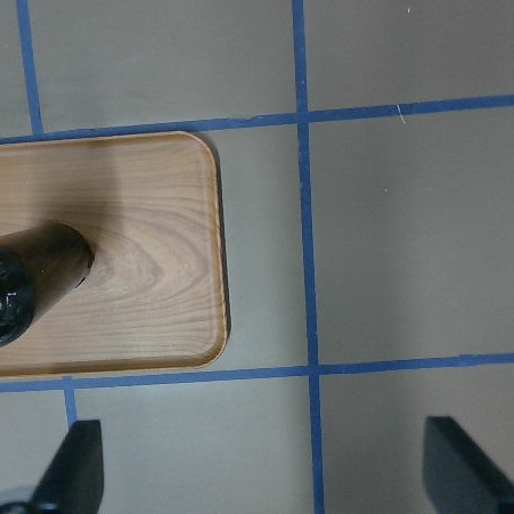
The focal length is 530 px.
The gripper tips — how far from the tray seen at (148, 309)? Roughly 360mm.
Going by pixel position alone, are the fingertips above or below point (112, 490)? Above.
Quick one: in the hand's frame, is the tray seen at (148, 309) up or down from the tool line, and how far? 47mm down.
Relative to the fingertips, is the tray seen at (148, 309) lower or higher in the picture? Higher.
